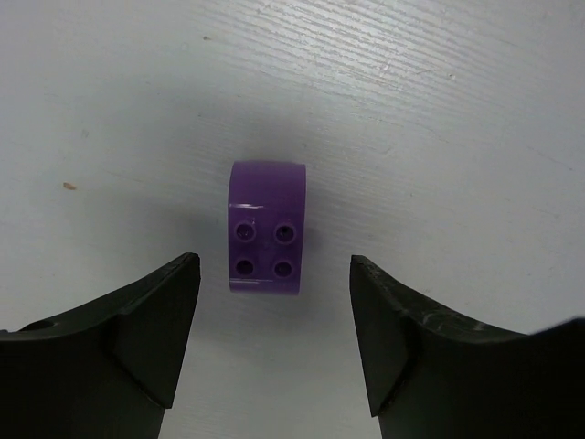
approach-axis distance from the jaw tips to the purple lego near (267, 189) (inches): 0.8
